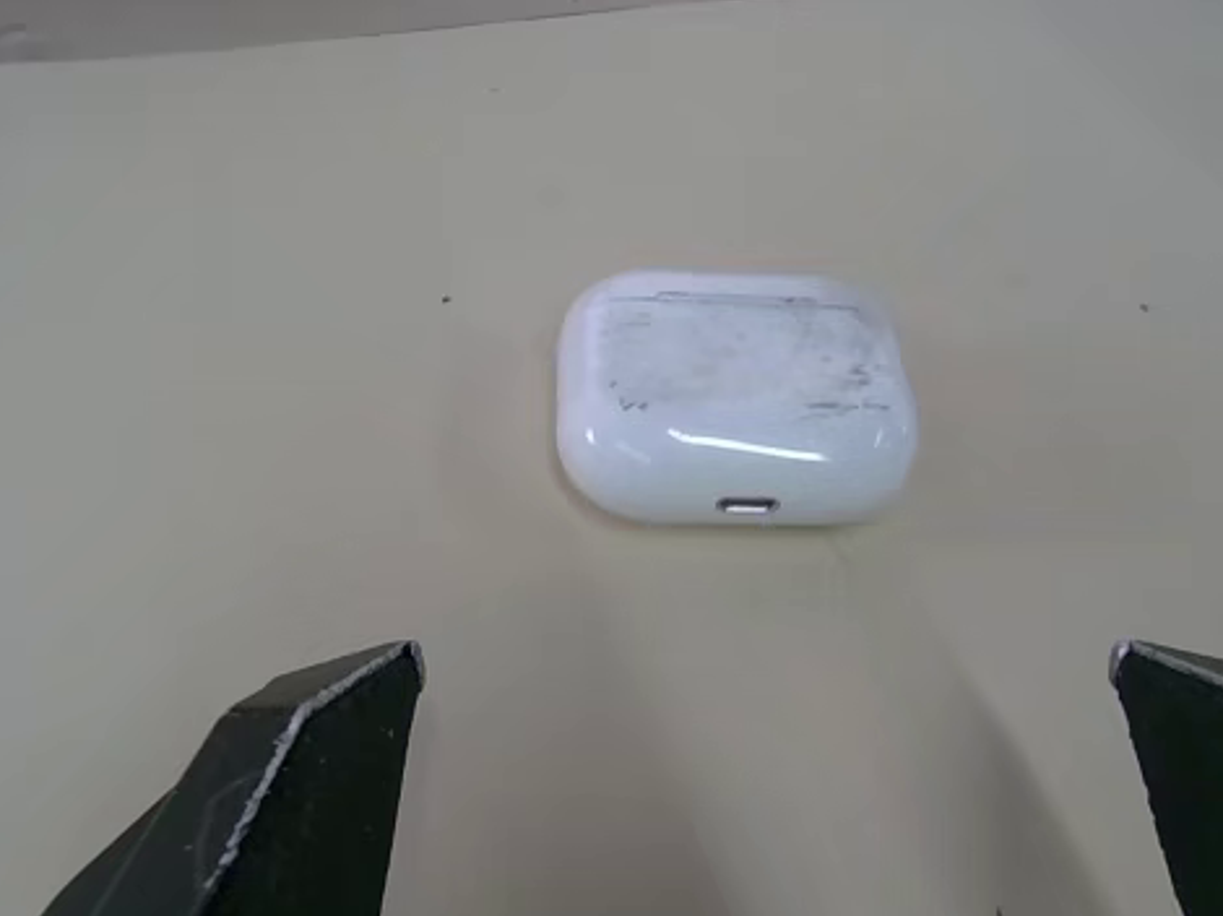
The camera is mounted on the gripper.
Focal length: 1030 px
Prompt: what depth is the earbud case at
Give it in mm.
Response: 141 mm.

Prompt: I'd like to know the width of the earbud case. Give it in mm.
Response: 51 mm.

